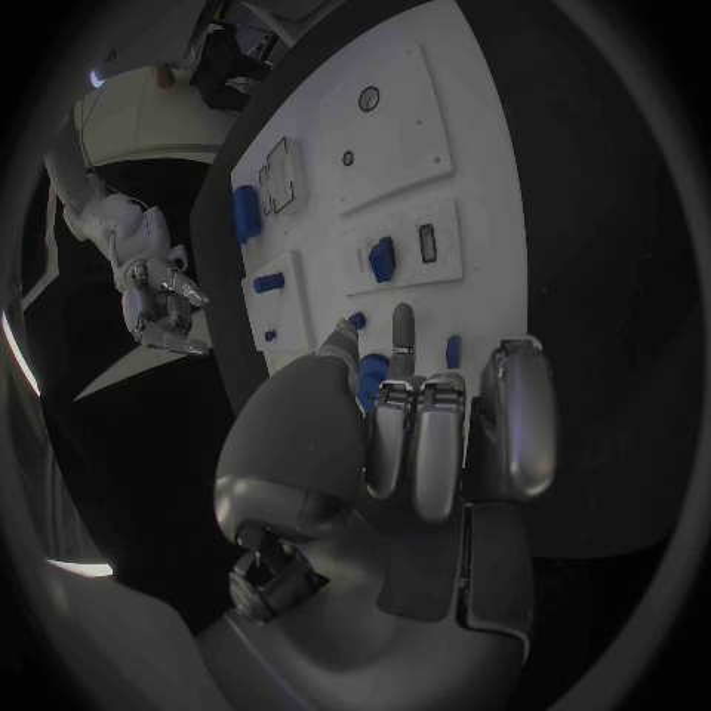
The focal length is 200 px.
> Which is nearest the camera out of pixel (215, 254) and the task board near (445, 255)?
The task board near (445, 255).
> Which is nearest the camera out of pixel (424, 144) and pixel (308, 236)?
Pixel (424, 144).
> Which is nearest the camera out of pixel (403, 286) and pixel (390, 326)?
Pixel (403, 286).
